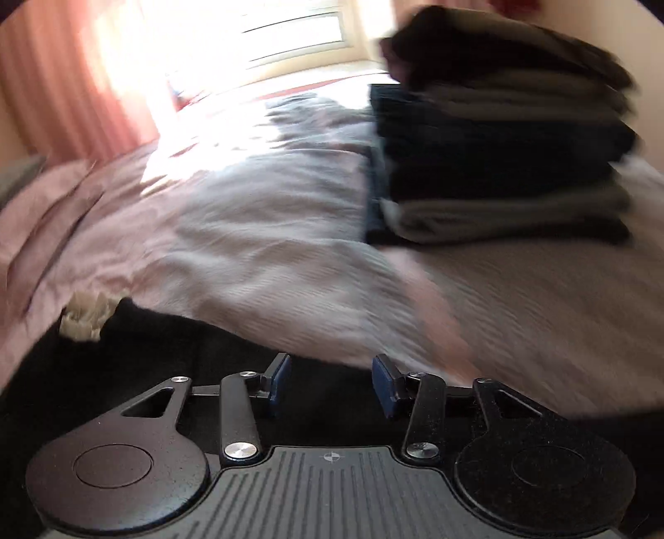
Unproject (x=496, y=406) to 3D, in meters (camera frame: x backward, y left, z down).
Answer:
(-0.071, -0.045, 0.032)

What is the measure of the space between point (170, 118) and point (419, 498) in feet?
5.324

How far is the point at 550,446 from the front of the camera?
50 millimetres

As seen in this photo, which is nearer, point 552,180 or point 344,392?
point 344,392

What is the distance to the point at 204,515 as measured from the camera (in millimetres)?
38

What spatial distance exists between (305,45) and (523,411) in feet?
7.964

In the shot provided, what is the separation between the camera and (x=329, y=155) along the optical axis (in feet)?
1.310

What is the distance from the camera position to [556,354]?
0.508ft

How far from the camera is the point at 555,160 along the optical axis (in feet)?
0.645

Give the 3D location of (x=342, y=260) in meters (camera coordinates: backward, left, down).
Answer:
(-0.248, -0.009, -0.021)

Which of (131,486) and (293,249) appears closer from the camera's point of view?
(131,486)

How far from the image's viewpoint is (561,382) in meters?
0.143

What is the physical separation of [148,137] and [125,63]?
0.427 meters

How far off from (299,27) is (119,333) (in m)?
2.318

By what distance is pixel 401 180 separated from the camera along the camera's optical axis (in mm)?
240

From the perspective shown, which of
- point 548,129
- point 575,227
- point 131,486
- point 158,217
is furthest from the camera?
point 158,217

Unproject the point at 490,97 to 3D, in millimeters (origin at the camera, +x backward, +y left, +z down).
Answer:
(-178, -120, -143)

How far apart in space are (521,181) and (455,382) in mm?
175

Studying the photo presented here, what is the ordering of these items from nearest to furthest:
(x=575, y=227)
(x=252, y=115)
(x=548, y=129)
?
(x=548, y=129)
(x=575, y=227)
(x=252, y=115)

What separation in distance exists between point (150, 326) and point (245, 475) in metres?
0.245

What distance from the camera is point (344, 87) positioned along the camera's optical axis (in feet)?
2.104

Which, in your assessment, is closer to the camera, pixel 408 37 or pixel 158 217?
pixel 408 37

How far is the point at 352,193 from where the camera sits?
32.5cm
